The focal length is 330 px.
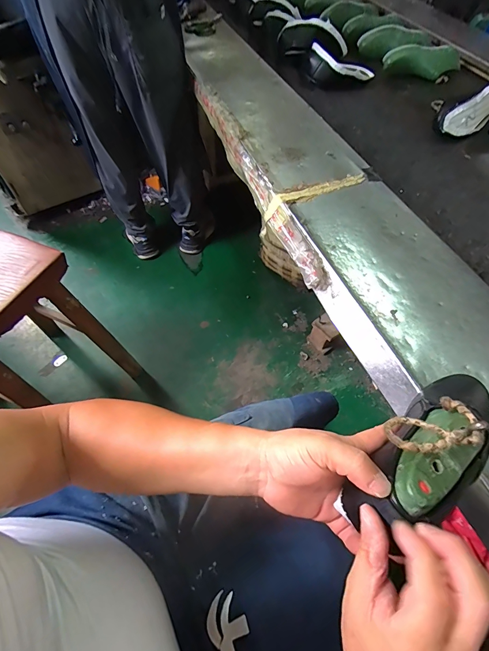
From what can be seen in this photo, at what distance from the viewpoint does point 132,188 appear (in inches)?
48.58

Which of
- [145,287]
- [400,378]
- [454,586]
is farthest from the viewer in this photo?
[145,287]

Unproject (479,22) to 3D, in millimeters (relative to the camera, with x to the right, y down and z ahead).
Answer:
(1227, -1582, 1700)

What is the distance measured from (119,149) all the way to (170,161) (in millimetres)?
175

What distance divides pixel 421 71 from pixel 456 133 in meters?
0.376

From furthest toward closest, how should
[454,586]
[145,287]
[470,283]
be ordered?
1. [145,287]
2. [470,283]
3. [454,586]

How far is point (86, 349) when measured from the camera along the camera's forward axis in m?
1.228

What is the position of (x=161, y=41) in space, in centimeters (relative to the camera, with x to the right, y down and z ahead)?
(-20.6, -70.3, 80.6)

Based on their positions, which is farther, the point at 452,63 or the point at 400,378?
the point at 452,63

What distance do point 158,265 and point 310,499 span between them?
4.365 ft

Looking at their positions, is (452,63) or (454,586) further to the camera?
(452,63)

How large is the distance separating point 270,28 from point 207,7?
41.1 centimetres

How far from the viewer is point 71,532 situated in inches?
14.25

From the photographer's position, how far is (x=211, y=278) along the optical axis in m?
1.432

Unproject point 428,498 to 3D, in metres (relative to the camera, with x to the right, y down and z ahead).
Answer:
(0.134, 0.125, 0.236)

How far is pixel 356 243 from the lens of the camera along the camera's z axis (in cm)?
58.0

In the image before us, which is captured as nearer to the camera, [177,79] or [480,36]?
[177,79]

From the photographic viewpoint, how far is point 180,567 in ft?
1.432

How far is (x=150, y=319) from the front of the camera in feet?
4.341

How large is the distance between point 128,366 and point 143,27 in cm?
94.0

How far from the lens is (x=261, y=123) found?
2.661 feet

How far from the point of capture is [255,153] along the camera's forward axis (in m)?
0.733

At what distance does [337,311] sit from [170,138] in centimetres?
87.2
